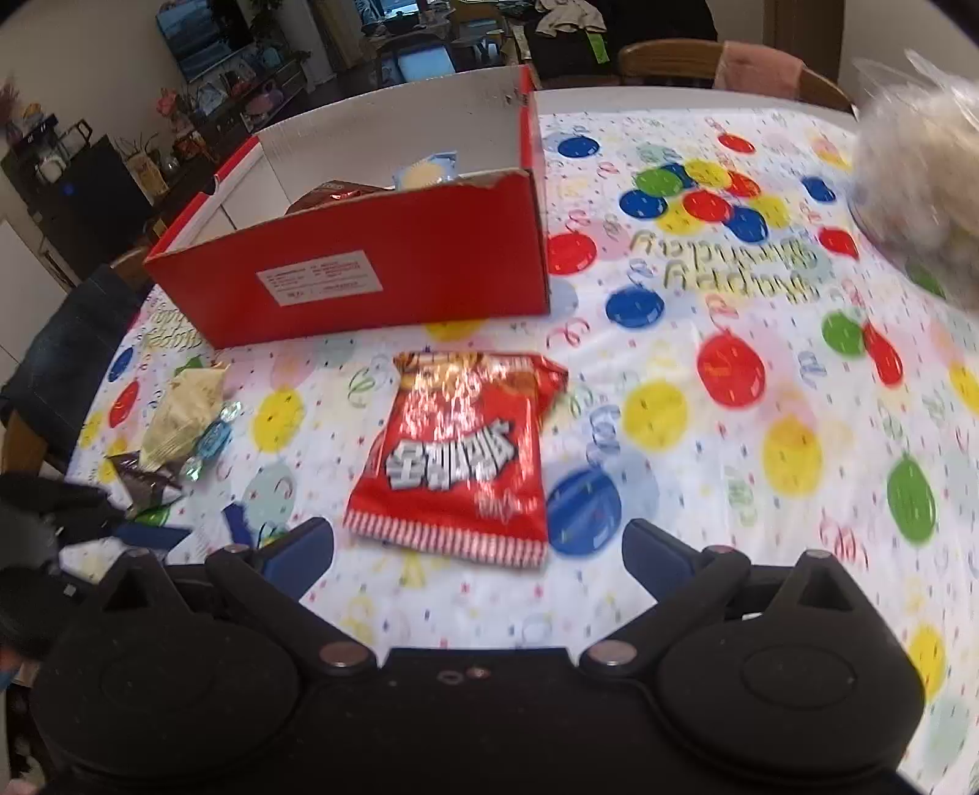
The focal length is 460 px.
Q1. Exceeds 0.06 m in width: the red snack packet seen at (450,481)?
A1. yes

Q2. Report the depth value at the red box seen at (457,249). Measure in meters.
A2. It's 0.240 m away.

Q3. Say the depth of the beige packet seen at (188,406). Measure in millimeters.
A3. Roughly 255 mm from the viewpoint.

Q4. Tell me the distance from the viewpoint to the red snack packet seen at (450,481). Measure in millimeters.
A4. That's 212 mm.

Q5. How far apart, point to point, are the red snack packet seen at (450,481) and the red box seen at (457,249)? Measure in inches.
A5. approx 4.9 in

